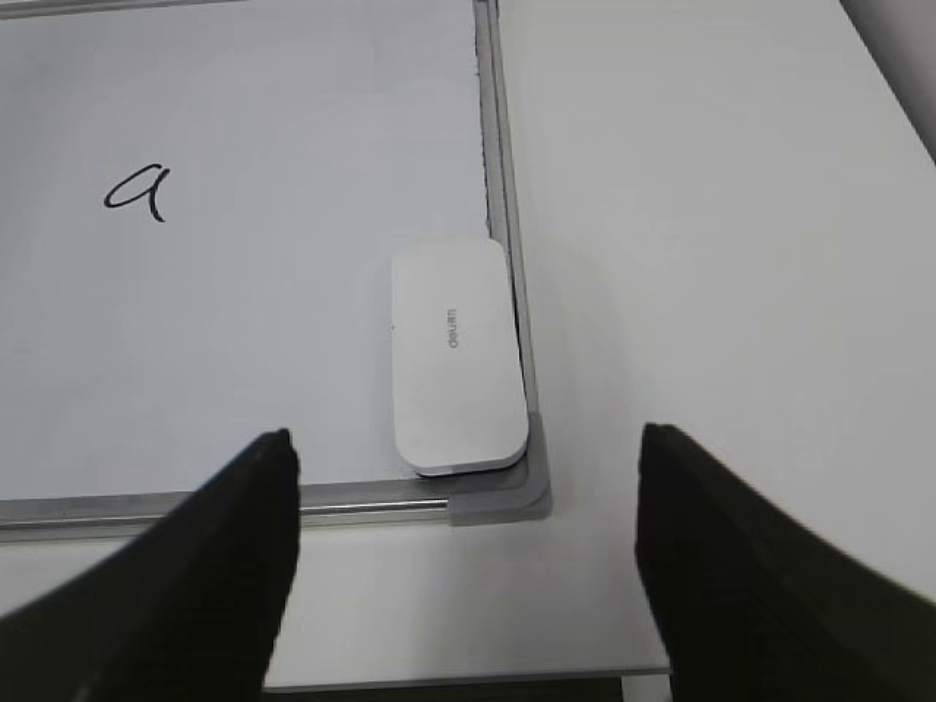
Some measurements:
fingertip approach offset of the eraser located at (x=455, y=359) (inches): 9
